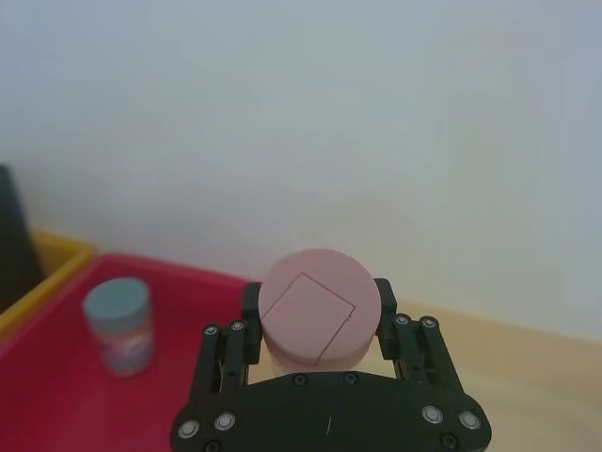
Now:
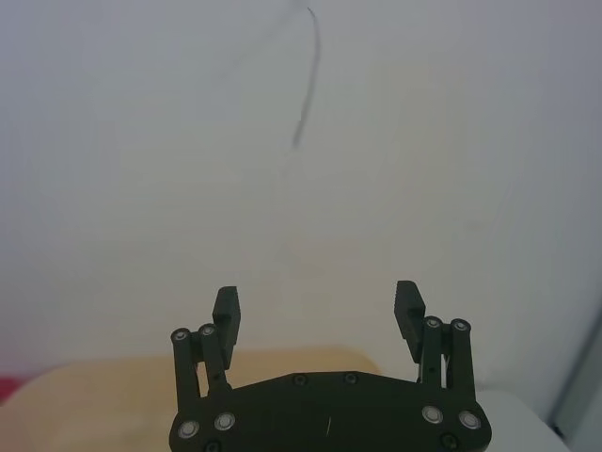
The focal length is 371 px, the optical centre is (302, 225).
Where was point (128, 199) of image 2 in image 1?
[423, 128]
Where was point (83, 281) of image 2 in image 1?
[347, 211]
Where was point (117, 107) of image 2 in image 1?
[447, 13]
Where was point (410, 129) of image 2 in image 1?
out of view
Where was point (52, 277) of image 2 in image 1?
[319, 202]
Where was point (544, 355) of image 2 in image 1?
out of view
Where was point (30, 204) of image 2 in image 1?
[321, 123]
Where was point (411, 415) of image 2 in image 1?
on the gripper
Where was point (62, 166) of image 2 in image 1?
[365, 83]
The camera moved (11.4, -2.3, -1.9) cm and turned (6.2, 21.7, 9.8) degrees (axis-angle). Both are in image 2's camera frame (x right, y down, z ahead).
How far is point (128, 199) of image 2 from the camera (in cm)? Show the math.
Match in image 1: (423, 128)
Lens distortion: small
Corrected for the turn = (423, 128) rotated by (-6.2, -21.7, -9.8) degrees = (264, 167)
Shift in x = 264 - 128 = 136 px
Pixels from centre = 264 - 302 = -38 px
Depth = (focal length * move right - pixels from centre * move ahead) / shift = (371 * 11.4 - (-38) * (-1.9)) / 136 = (4229.4 - 72.2) / 136 = 4157.2 / 136 = 30.6 cm
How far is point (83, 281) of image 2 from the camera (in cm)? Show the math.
Match in image 1: (347, 211)
Lens distortion: small
Corrected for the turn = (347, 211) rotated by (-6.2, -21.7, -9.8) degrees = (205, 256)
Shift in x = 205 - 83 = 122 px
Pixels from centre = 205 - 302 = -97 px
Depth = (focal length * move right - pixels from centre * move ahead) / shift = (371 * 11.4 - (-97) * (-1.9)) / 122 = (4229.4 - 184.3) / 122 = 4045.1 / 122 = 33.2 cm
